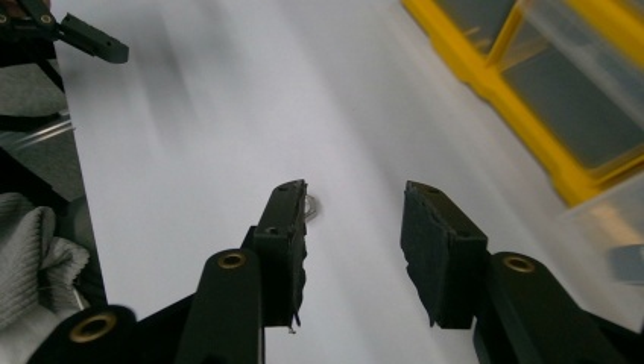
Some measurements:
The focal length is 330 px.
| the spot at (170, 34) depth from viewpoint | 14.5 inches |
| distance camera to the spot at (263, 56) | 13.4 inches |
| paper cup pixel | Not in the image |
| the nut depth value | 10.5 inches |
